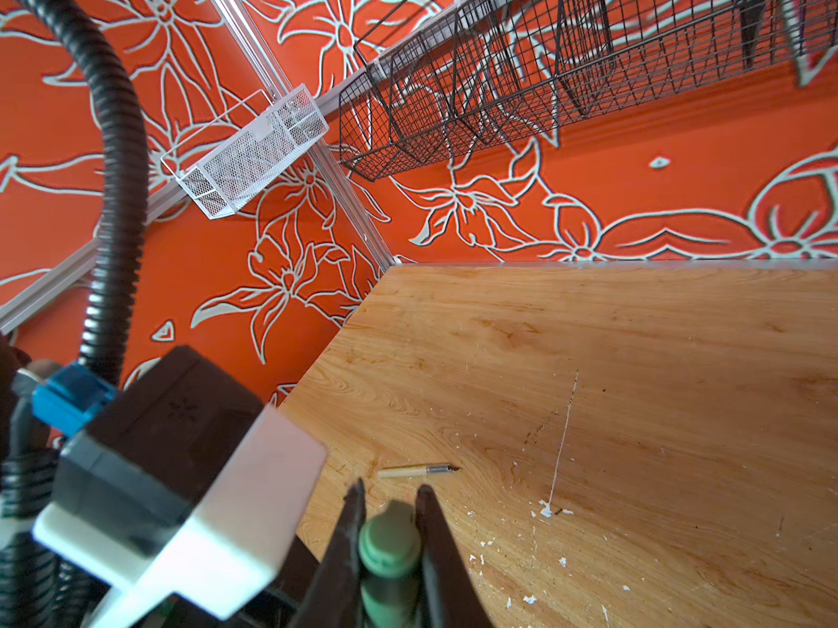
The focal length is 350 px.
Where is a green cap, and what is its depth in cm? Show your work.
Position in the image: (389, 535)
Endpoints: (359, 539), (420, 539)
Apparent size = 420 - 359 = 61 px
Real size ≈ 1.2 cm
Distance = focal length · real size / apparent size = 350 · 1.2 / 61 = 6.9 cm
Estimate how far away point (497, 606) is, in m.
0.336
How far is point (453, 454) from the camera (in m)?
0.469
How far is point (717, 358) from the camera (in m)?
0.387
